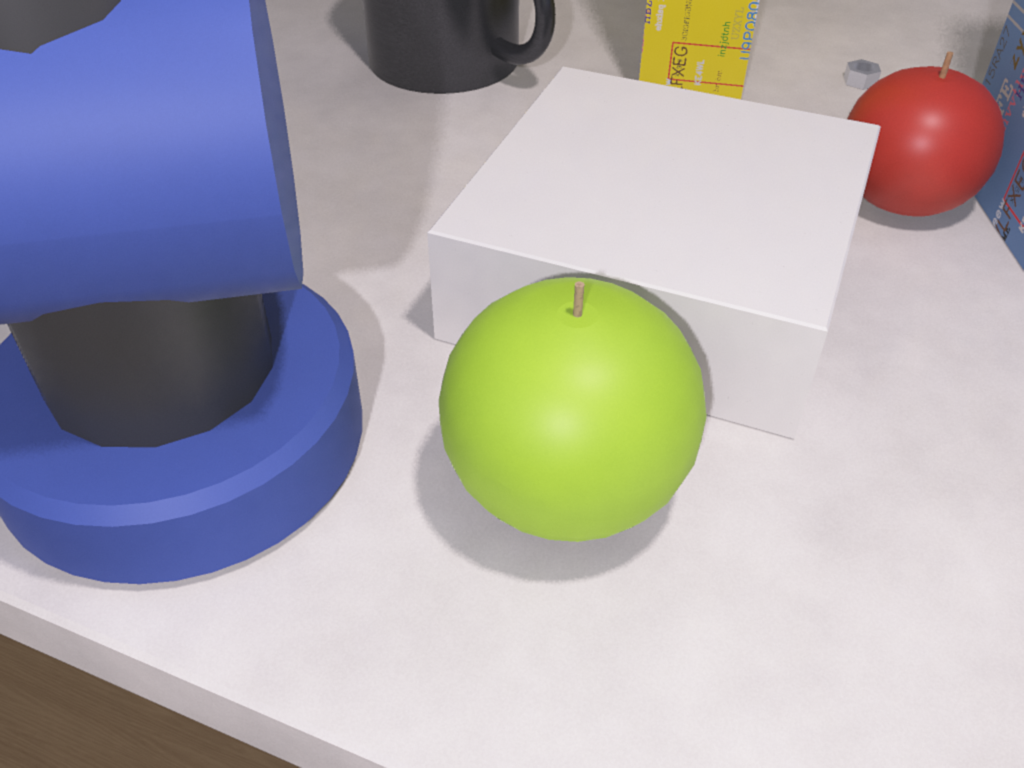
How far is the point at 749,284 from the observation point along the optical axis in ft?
0.987

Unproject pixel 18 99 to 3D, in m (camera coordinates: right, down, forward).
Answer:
(-0.101, -0.058, 0.195)

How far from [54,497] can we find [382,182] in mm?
225

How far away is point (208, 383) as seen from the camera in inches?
10.43

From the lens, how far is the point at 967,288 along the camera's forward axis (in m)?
0.379

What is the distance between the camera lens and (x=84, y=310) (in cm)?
23.4

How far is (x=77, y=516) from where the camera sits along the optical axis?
25.5 centimetres

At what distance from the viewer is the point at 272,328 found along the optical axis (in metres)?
0.307

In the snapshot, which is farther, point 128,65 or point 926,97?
point 926,97

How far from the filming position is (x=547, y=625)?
268 mm

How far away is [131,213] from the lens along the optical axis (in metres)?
0.207

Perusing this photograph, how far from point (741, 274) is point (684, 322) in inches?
0.94

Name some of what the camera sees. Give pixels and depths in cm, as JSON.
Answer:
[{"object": "box", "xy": [670, 225], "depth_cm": 32.4}]

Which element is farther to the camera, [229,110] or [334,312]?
[334,312]

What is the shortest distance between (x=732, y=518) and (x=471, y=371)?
100 mm

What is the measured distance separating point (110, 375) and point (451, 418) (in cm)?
9.1

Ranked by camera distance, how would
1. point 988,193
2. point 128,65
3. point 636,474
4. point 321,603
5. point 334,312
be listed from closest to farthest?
point 128,65 → point 636,474 → point 321,603 → point 334,312 → point 988,193

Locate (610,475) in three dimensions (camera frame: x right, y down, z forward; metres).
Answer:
(0.026, 0.024, 0.246)
